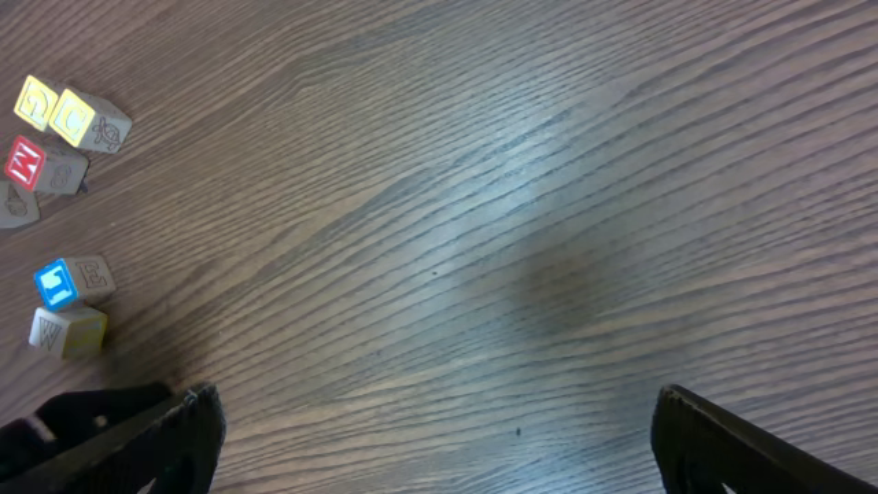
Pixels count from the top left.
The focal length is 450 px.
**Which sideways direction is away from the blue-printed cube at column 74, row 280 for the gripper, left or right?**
Right

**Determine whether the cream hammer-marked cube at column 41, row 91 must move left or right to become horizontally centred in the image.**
Right

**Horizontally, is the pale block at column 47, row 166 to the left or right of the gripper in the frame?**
Left

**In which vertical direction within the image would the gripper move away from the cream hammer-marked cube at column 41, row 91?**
Down

